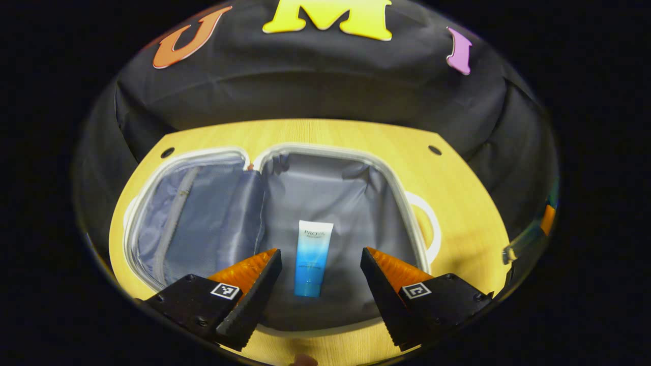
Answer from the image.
[INFO] d(the spot at (264, 70), the suitcase located at (325, 152)): 32 cm
[INFO] est. distance the spot at (438, 204) to the spot at (321, 93): 43 cm
[INFO] farther from viewpoint the spot at (344, 98) vs the suitcase located at (325, 152): the spot at (344, 98)
[INFO] which nearer the spot at (321, 93) vs the spot at (393, 123): the spot at (321, 93)
[INFO] the spot at (374, 179) distance to camera: 25 cm
[INFO] less depth (the spot at (438, 204) vs the spot at (423, 170)): the spot at (438, 204)
[INFO] the spot at (264, 70) range from camera: 30 cm
